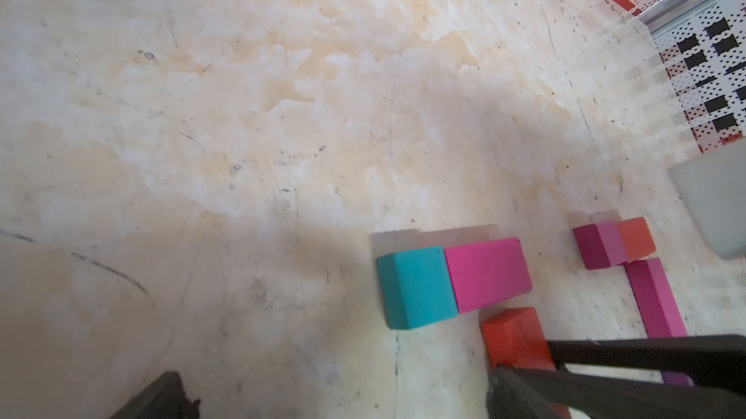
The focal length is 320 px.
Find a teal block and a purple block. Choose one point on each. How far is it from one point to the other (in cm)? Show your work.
Teal block: at (414, 278), depth ≈ 13.6 cm
Purple block: at (603, 251), depth ≈ 22.2 cm
Offset in the image plane ≈ 15.4 cm
Depth offset = 22.2 − 13.6 = 8.6 cm
Total distance = √(offset in the image plane² + depth offset²) = √(15.4² + 8.6²) = 17.6 cm
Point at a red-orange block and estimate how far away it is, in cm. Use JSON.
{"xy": [635, 233], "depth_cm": 25.0}
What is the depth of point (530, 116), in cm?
25.3
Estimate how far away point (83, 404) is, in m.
0.088
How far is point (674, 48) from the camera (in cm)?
56.1
